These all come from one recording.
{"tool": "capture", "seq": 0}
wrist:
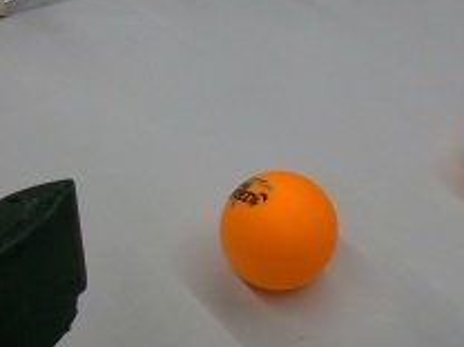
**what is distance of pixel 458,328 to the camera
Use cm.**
Close to 16.2 cm.

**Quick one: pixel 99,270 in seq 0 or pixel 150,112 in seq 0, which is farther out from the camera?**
Pixel 150,112 in seq 0 sits farther back.

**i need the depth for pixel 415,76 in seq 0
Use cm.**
About 27.4 cm.

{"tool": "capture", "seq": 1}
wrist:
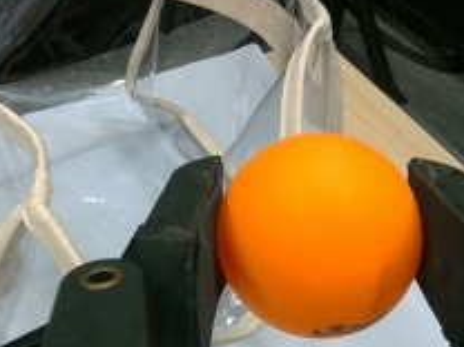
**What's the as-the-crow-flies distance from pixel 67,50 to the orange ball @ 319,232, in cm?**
roughly 30.8 cm

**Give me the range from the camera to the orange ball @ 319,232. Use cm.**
I'd estimate 8.0 cm.

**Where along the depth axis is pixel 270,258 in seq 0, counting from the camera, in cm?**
15.0 cm or so.

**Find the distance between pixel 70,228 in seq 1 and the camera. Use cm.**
The depth is 37.4 cm.

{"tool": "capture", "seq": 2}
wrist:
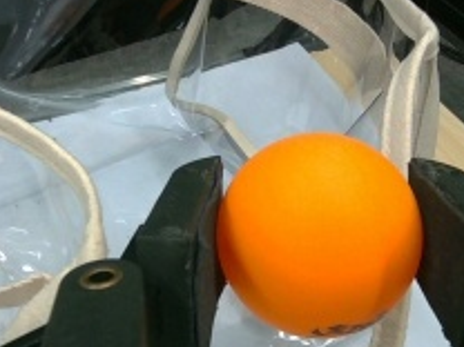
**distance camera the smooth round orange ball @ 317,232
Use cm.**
I'd say 8.0 cm.

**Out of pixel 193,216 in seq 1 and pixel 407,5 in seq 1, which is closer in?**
The closer one is pixel 193,216 in seq 1.

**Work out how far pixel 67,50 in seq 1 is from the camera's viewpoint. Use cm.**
Close to 34.4 cm.

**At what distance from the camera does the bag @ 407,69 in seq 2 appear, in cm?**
Approximately 15.4 cm.

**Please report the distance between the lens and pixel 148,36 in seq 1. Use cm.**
I'd estimate 36.6 cm.

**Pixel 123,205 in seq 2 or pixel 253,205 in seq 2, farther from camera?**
The farther one is pixel 123,205 in seq 2.

